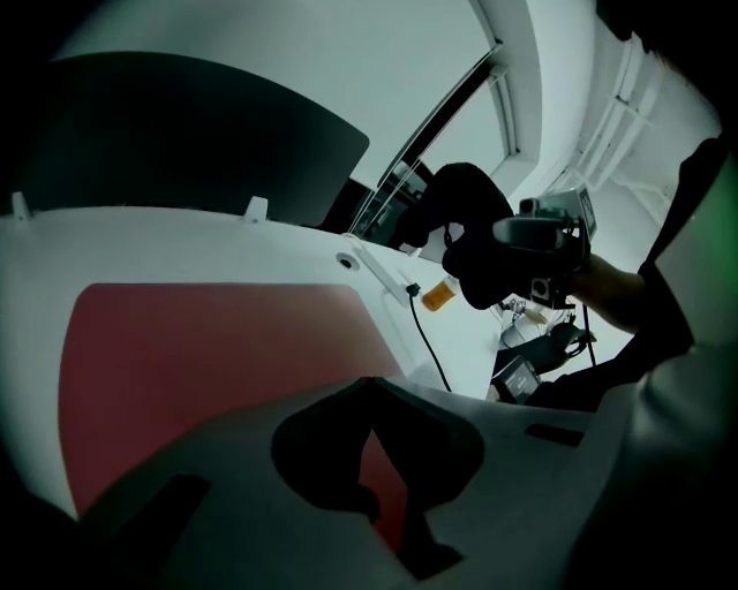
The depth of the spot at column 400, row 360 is 28.5 cm.
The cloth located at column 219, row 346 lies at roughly 14.7 cm from the camera.
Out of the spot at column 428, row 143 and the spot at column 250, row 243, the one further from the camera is the spot at column 428, row 143.
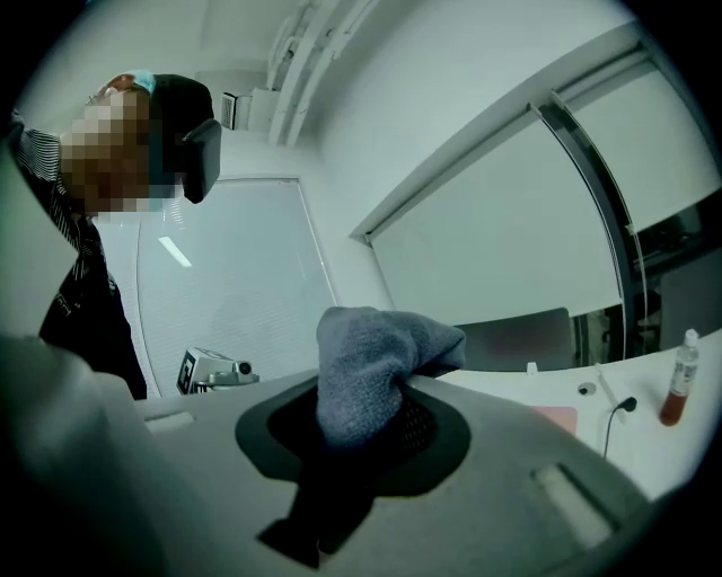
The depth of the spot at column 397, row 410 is 7.0 cm.
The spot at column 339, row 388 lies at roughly 7.2 cm from the camera.
